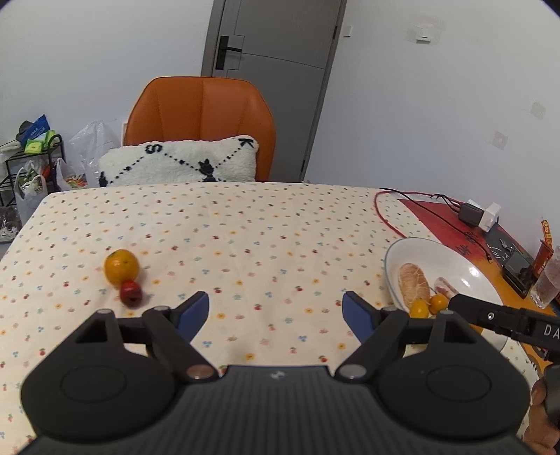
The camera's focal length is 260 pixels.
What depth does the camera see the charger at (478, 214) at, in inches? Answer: 20.0 inches
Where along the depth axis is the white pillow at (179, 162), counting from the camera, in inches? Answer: 26.2 inches
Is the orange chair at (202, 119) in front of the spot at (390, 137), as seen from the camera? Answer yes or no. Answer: Yes
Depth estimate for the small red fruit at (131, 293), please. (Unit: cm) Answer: 20.9 centimetres
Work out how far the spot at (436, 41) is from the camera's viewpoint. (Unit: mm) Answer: 748 millimetres
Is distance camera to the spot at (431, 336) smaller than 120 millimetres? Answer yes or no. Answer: Yes
